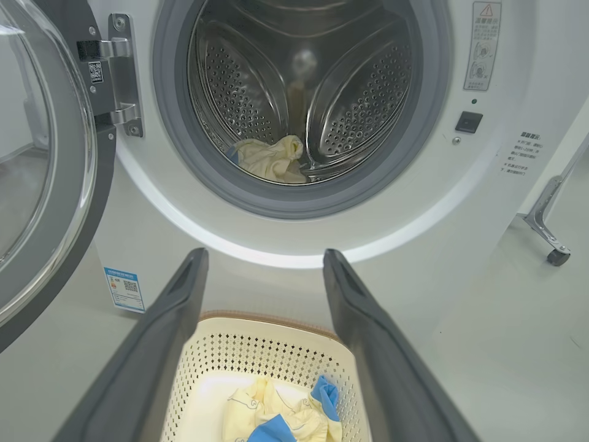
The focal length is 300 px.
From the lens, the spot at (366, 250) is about 439 millimetres away.
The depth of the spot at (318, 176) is 427 millimetres.
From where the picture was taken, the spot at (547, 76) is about 295 millimetres away.
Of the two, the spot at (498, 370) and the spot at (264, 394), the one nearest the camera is the spot at (264, 394).
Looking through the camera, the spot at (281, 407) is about 487 millimetres away.
